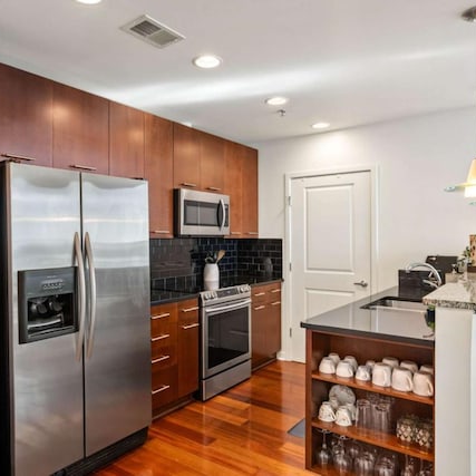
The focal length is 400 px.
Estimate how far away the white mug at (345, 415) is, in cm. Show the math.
Opposite edges: (344, 405), (344, 427)
Actual span: about 11.7 cm
Apparent span = 427 - 405 = 22 px
Distance from the camera = focal length * actual span / apparent span = 400 * 11.7 / 22 = 212.7 cm
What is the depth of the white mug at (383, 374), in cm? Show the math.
Opposite edges: (382, 362), (382, 387)
Actual span: about 12.8 cm
Apparent span = 387 - 362 = 25 px
Distance from the camera = focal length * actual span / apparent span = 400 * 12.8 / 25 = 204.8 cm
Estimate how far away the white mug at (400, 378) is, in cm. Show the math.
Opposite edges: (401, 367), (401, 391)
Actual span: about 11.9 cm
Apparent span = 391 - 367 = 24 px
Distance from the camera = focal length * actual span / apparent span = 400 * 11.9 / 24 = 198.3 cm
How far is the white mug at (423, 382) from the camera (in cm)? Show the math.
Opposite edges: (422, 371), (422, 396)
Actual span: about 12.0 cm
Apparent span = 396 - 371 = 25 px
Distance from the camera = focal length * actual span / apparent span = 400 * 12.0 / 25 = 192.0 cm
